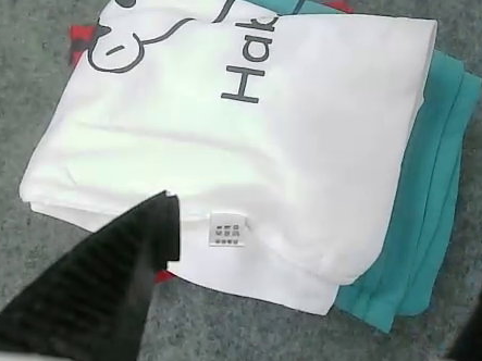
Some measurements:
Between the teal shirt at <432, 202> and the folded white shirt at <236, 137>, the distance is 10.0 centimetres.
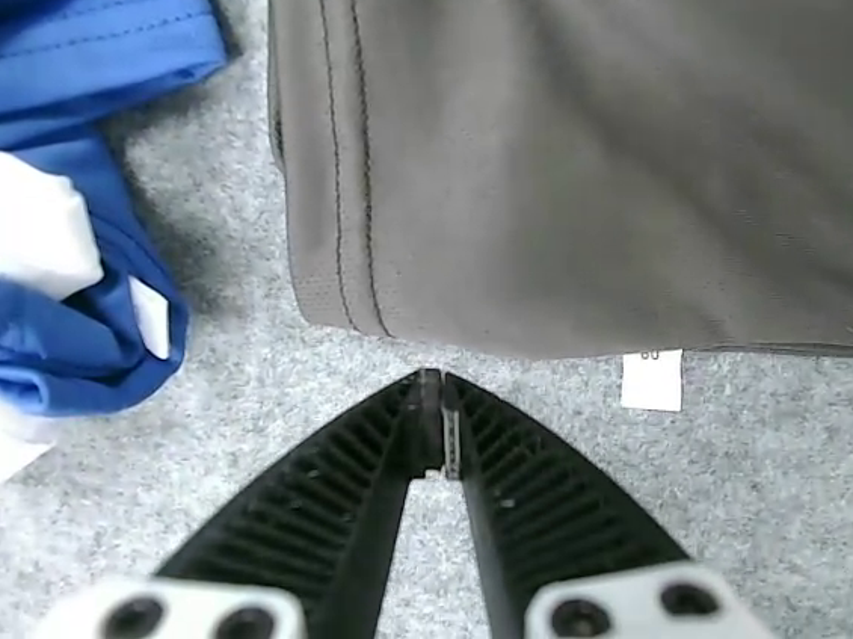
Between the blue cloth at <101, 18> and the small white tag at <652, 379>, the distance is 15.5 centimetres.
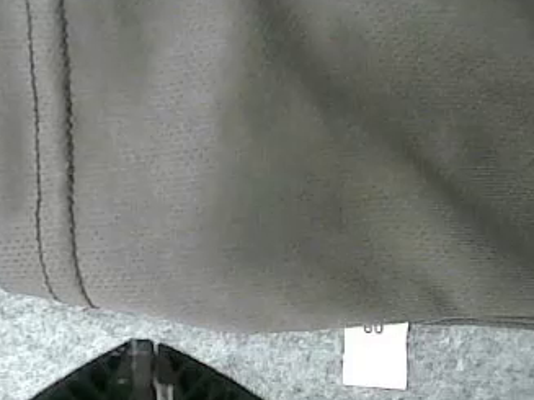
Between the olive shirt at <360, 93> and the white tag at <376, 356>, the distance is 6.5 centimetres.
